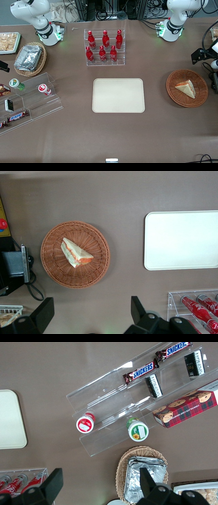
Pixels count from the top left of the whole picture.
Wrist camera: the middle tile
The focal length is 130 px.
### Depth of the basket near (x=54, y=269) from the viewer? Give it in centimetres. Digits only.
59.4

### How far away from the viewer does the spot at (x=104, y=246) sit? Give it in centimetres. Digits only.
55.2

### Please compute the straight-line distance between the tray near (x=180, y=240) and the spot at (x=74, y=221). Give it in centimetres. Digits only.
48.4

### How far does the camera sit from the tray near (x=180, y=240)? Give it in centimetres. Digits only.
61.0

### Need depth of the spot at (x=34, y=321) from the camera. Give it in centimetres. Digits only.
10.4

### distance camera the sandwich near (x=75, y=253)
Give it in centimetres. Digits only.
49.6

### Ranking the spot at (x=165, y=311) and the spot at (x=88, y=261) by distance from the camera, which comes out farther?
spot at (x=165, y=311)

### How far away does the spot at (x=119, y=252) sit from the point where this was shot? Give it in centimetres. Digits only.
61.8

